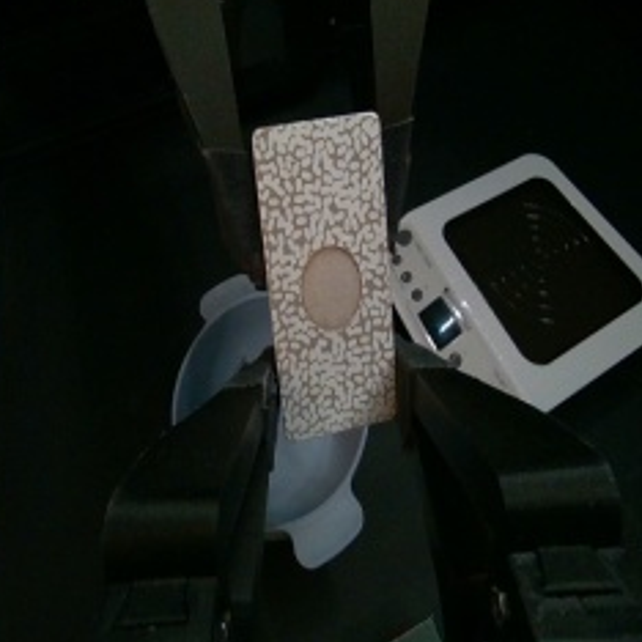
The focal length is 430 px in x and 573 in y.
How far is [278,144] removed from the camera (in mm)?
119

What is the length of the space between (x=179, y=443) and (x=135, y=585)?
2.2 centimetres

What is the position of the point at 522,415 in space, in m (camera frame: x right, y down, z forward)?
(0.042, 0.015, 0.091)

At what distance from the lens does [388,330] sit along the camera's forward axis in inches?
5.08

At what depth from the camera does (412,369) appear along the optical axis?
0.390 ft

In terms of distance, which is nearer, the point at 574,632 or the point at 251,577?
the point at 574,632

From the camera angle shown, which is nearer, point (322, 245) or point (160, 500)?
point (160, 500)

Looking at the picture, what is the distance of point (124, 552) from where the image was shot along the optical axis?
70 mm

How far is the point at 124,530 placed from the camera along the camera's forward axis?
0.070 metres

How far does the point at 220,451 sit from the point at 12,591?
25.5 centimetres

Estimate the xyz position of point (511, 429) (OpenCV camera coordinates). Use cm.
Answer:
(3.8, 1.6, 8.6)

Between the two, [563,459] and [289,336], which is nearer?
[563,459]

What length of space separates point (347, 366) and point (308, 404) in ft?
0.048

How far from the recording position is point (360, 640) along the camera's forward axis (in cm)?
23.7

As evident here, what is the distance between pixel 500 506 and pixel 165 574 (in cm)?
5.7

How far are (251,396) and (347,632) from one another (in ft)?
0.583

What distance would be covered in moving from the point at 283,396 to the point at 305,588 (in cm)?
15.4

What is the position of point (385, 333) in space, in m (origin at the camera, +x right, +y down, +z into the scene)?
(0.019, 0.003, 0.129)

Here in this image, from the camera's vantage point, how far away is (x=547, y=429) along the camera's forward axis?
0.280ft

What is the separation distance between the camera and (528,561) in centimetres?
7.1

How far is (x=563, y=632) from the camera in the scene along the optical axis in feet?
0.211
